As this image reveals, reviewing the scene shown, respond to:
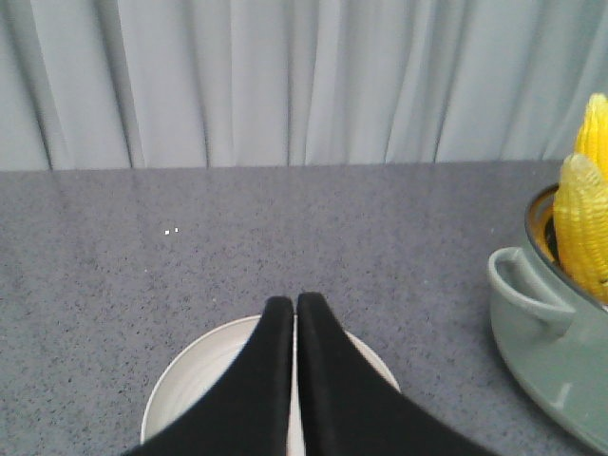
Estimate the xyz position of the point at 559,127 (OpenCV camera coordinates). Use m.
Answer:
(0.428, -0.130, 0.765)

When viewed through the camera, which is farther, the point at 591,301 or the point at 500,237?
the point at 500,237

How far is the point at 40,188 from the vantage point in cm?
69.4

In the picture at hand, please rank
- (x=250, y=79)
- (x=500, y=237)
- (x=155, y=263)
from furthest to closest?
(x=250, y=79), (x=500, y=237), (x=155, y=263)

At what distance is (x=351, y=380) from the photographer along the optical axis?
0.256 ft

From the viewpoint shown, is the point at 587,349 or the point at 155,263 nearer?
the point at 587,349

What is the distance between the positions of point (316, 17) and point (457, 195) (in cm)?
32.2

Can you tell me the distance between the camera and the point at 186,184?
708 mm

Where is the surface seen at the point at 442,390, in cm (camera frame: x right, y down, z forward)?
(12.9, 15.8, 41.2)

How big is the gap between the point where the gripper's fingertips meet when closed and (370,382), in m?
0.045

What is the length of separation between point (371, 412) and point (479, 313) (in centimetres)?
46.5

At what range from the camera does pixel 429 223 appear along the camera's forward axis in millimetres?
628

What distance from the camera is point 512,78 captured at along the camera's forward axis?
70.5 cm

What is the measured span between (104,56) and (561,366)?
2.113 ft

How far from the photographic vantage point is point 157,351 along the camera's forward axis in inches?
17.50

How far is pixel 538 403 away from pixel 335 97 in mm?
480

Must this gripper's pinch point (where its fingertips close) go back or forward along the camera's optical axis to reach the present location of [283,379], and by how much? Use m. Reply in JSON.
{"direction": "back", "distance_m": 0.041}

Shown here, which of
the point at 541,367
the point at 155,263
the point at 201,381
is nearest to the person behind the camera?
the point at 541,367

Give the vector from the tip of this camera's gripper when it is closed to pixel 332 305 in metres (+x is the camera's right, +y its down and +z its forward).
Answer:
(0.041, 0.072, 0.377)

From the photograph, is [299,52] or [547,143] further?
[547,143]

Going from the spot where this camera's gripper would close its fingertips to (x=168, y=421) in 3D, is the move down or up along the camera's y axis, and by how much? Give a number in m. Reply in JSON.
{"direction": "down", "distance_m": 0.133}

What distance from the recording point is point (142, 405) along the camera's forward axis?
15.64 inches

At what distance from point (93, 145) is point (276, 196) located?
0.976 ft

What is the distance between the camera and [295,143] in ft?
2.503

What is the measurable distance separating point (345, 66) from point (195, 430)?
0.672 metres

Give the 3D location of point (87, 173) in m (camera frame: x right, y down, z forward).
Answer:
(-0.317, -0.054, 0.733)

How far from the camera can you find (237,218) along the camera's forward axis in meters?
0.636
